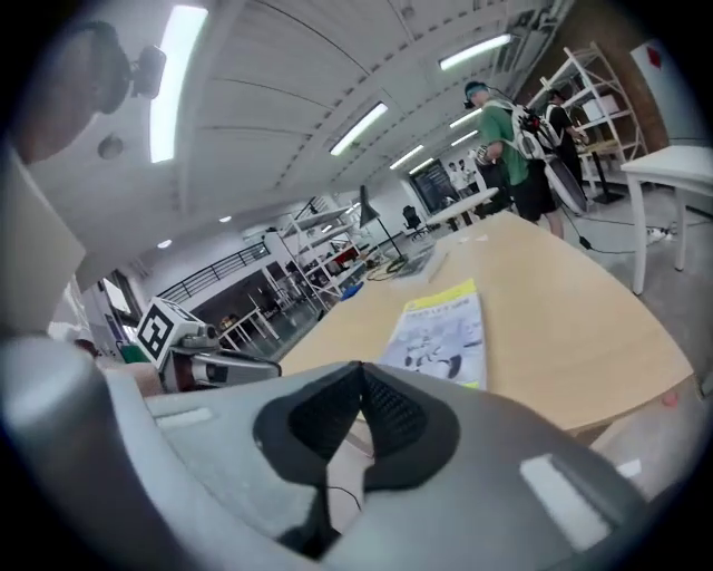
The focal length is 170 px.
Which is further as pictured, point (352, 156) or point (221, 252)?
point (221, 252)

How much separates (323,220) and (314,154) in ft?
4.596

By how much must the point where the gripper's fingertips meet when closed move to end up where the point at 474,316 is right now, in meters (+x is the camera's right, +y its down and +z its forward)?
(0.210, 0.010, 0.161)

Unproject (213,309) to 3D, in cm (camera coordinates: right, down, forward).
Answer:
(-681.8, 132.5, 631.6)

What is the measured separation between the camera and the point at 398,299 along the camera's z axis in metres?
0.568

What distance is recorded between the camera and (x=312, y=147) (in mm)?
2292

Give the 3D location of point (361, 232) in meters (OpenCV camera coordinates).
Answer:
(0.017, -1.133, 3.877)

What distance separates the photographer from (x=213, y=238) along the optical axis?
6.288m

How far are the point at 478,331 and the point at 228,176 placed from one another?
3103 millimetres

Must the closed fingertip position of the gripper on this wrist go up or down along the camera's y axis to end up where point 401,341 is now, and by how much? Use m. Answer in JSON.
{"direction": "down", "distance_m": 0.073}

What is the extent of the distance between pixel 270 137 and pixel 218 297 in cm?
774.0

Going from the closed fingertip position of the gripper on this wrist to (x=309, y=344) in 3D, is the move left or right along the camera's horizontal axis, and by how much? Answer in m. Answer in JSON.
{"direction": "left", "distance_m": 0.207}

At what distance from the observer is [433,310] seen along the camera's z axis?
362 mm

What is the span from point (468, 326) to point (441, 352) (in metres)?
0.067

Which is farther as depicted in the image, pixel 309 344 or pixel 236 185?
pixel 236 185

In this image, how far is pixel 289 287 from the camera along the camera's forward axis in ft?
19.850

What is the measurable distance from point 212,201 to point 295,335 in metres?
2.610

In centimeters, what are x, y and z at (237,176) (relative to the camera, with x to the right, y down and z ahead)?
(-186.5, -158.0, 199.3)

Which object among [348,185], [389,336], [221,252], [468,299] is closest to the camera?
[468,299]

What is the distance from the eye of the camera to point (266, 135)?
5.340 feet

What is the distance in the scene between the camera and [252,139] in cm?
154.7

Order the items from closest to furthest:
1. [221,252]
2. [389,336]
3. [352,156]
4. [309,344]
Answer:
1. [389,336]
2. [309,344]
3. [352,156]
4. [221,252]

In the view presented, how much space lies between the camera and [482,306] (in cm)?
29.3

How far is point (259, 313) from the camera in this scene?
2811 mm

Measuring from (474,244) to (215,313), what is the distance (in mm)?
9401

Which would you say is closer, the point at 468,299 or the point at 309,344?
the point at 468,299

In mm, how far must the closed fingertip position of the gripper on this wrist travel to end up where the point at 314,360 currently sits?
469
